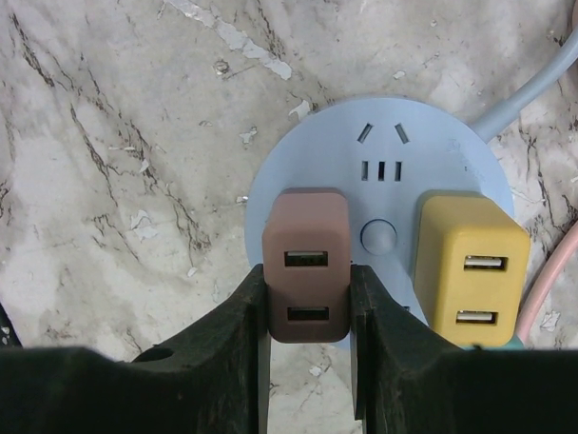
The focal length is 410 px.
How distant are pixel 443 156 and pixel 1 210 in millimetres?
206

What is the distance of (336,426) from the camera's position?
22.9 cm

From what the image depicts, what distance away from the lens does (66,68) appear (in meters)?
0.187

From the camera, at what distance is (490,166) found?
14.7 cm

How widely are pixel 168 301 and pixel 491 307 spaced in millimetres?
157

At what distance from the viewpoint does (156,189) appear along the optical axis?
0.199 meters

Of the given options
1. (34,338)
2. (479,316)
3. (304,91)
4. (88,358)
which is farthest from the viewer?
(34,338)

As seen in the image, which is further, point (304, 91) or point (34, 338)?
point (34, 338)

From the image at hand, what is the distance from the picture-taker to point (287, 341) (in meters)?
0.130

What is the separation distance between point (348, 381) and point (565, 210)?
0.138 meters

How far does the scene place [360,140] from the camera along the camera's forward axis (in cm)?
15.2

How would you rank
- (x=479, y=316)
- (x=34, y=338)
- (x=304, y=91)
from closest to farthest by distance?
(x=479, y=316), (x=304, y=91), (x=34, y=338)

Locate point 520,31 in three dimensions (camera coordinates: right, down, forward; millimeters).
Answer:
(94, -75, 158)

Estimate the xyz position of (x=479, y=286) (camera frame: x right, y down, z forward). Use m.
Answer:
(0.056, 0.020, 0.116)

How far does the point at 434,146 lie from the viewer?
14.9 cm

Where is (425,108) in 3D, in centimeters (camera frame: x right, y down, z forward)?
(5.0, -4.0, 14.6)

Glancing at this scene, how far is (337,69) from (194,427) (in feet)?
0.490

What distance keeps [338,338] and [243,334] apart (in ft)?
0.172

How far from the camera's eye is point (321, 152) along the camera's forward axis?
6.14 inches

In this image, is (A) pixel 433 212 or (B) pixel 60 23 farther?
(B) pixel 60 23

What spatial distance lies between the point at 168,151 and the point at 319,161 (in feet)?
0.246

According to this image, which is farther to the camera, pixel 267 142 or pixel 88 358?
pixel 267 142

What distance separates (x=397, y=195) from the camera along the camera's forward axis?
156mm
